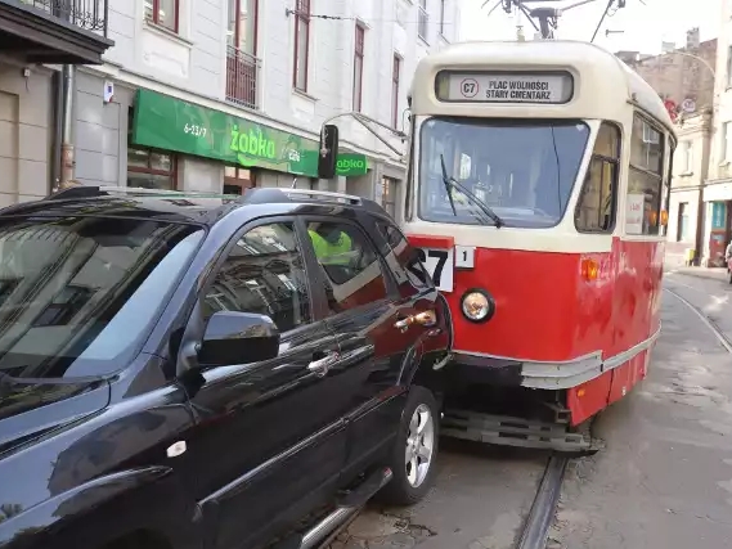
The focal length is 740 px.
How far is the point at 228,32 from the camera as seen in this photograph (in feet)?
48.2

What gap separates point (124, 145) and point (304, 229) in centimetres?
902

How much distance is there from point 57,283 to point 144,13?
1043cm

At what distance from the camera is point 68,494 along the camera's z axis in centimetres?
199

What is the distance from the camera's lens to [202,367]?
102 inches

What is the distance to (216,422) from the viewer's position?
8.63 feet

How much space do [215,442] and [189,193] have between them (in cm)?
150

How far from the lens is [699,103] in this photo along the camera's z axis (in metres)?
50.9

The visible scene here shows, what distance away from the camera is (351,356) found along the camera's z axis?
12.1 feet

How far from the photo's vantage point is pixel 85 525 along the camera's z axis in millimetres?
2001

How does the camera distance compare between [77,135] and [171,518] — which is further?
[77,135]

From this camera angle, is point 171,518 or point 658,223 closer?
point 171,518

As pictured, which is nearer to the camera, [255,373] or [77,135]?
[255,373]

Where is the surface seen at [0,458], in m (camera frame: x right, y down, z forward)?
(-0.96, 0.48, 1.92)

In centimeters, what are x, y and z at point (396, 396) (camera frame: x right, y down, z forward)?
(18, 70, 424)

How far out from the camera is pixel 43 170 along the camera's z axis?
10308 millimetres

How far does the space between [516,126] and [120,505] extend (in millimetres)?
4272

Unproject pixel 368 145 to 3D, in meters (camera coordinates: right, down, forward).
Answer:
(0.08, -3.92, 22.41)

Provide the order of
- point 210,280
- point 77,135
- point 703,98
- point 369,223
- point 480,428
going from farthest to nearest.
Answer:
point 703,98
point 77,135
point 480,428
point 369,223
point 210,280

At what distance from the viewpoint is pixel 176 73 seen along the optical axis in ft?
42.3

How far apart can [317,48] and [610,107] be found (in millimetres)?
14314

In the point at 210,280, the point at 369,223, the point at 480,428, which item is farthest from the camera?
the point at 480,428

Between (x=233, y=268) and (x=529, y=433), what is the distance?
123 inches
